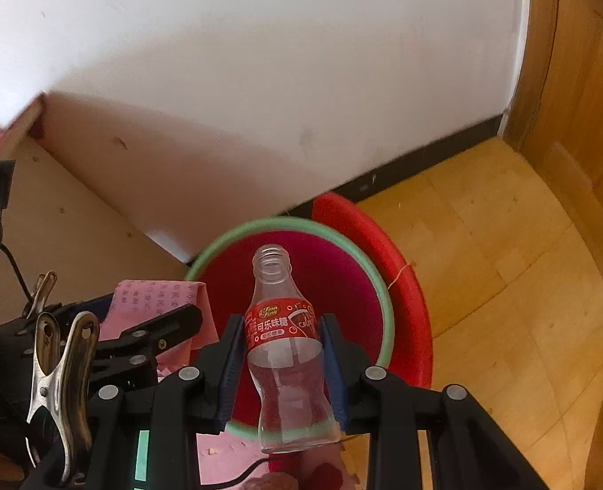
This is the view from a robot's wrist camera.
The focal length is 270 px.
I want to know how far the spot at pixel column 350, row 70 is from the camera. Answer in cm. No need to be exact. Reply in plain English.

Estimated at 48cm.

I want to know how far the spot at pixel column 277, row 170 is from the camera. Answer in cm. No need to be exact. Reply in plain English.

Estimated at 66cm.

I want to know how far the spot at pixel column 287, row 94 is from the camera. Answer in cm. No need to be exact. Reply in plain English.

Estimated at 49cm.

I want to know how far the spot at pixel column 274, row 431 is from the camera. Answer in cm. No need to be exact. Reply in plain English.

Estimated at 9cm.

